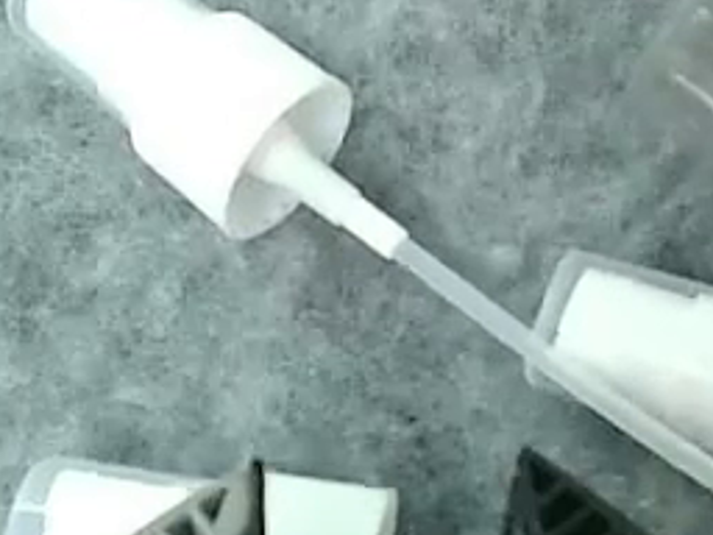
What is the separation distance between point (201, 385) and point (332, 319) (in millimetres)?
20

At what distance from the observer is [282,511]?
0.139 metres

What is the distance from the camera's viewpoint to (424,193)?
18.0cm

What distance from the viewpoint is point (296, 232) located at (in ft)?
0.589

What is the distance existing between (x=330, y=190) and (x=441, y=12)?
0.137 ft

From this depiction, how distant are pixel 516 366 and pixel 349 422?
0.024 metres

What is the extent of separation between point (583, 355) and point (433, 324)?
0.094 feet

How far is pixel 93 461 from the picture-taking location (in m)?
0.171

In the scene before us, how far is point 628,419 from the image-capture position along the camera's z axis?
0.148 m

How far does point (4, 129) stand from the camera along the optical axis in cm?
19.4

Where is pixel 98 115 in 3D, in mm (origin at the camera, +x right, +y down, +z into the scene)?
(-38, -22, 192)

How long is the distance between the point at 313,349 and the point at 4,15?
76 millimetres

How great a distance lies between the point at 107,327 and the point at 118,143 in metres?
0.029

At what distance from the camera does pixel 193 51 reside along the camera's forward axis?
168 millimetres

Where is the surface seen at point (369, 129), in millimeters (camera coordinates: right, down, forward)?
(2, -20, 185)

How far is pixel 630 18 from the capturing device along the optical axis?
7.34 inches

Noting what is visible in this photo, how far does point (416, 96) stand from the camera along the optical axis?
0.186 m

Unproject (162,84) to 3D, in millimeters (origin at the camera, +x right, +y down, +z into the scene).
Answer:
(-25, -24, 169)
